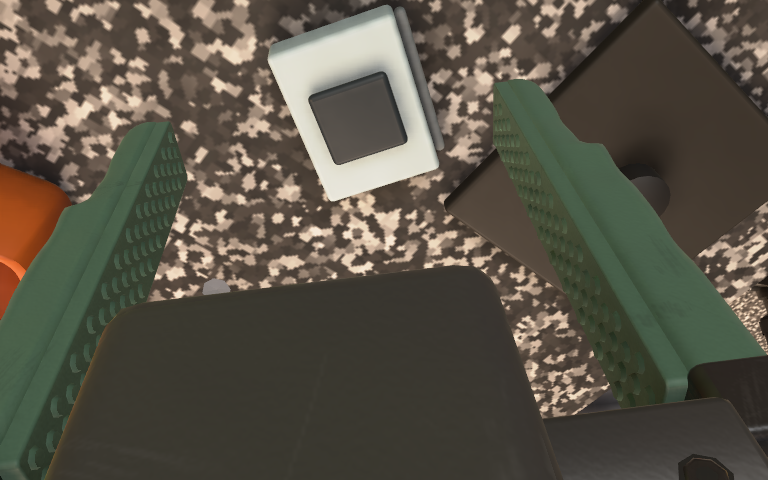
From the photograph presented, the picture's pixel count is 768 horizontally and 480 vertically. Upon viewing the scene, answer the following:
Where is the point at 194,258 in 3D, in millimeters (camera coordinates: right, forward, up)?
(-80, 271, -8)

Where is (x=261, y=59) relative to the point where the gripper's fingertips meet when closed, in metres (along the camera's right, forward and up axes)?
(-0.030, 0.058, 0.035)

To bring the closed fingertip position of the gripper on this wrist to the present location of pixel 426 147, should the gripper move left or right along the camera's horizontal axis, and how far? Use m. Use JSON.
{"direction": "right", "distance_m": 0.028}

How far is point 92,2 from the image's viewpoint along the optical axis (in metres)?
0.209

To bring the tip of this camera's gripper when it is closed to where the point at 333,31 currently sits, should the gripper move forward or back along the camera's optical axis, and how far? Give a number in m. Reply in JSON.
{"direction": "forward", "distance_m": 0.043}

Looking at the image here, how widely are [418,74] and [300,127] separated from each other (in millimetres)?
45

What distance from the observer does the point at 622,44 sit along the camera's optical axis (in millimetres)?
222

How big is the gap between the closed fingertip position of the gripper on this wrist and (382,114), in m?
0.057

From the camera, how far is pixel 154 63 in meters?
0.222

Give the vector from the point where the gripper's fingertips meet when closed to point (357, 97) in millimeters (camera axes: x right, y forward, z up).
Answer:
(3, 50, 20)

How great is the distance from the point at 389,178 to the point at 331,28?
0.188ft

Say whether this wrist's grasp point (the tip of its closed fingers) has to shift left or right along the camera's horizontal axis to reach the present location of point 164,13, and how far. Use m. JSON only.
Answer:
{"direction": "left", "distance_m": 0.060}

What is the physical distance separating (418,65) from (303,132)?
1.83 inches

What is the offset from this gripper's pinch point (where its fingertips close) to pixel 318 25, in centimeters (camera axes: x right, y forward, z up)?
(-1.0, 5.3, 4.5)

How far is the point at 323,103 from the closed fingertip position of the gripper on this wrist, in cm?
5.4

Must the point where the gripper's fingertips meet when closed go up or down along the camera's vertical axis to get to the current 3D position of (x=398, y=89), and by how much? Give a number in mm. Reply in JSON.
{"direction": "up", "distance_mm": 23}

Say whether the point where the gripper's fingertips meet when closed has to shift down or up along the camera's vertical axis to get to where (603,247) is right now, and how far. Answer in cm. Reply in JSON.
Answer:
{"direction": "down", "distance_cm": 2.9}

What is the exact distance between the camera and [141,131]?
0.507ft

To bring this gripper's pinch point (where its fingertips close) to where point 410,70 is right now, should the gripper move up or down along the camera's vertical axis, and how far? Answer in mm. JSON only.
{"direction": "up", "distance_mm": 29}

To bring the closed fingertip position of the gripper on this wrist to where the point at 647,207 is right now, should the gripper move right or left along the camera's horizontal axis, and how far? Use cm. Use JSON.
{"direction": "right", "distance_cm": 5.7}
